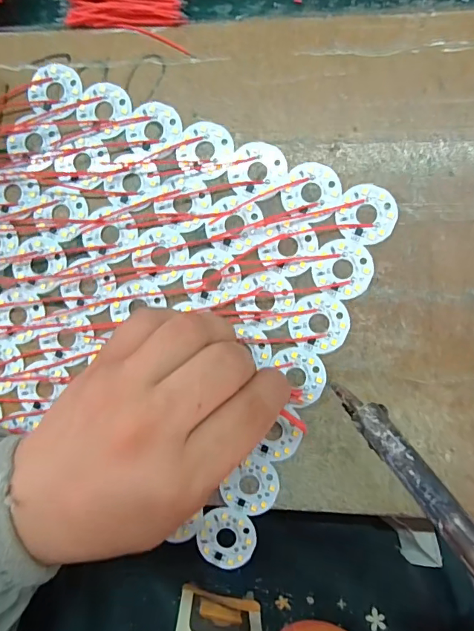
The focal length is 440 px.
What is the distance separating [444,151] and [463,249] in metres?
0.05

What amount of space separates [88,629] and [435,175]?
280 mm

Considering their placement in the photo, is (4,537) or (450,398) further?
(450,398)

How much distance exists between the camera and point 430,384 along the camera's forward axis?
0.737 ft

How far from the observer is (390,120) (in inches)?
8.95

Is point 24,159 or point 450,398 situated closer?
point 450,398

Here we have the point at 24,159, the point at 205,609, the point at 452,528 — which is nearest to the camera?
the point at 452,528

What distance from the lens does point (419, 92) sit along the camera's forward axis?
226 millimetres

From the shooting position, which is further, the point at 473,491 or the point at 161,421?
the point at 473,491

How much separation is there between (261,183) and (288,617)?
0.23 m

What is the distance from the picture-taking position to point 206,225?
236mm

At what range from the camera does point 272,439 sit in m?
0.23

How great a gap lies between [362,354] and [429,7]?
186 millimetres

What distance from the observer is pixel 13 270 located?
0.25m

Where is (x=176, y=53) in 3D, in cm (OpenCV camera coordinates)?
(-3.3, -14.3, 24.1)

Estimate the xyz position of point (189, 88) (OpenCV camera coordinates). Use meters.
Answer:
(-0.026, -0.123, 0.240)

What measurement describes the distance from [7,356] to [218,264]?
0.13m

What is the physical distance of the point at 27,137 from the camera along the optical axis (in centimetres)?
24.9

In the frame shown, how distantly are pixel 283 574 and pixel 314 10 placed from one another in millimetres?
312

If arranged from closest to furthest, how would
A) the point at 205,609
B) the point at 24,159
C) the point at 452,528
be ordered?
the point at 452,528
the point at 205,609
the point at 24,159

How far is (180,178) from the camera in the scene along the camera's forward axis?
239 mm

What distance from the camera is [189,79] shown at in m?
0.24

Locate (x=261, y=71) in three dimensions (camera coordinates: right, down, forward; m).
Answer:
(0.013, -0.130, 0.235)
